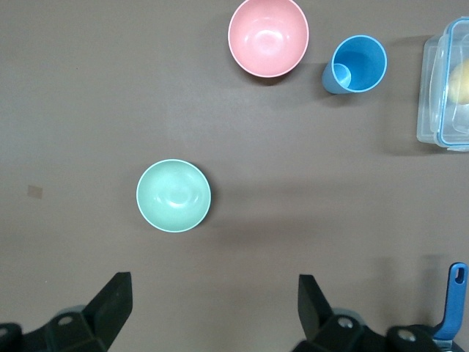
Does the green bowl surpass 30 cm in width? True or false?
false
What's the depth to the green bowl? Measure in cm.
About 56.4 cm.
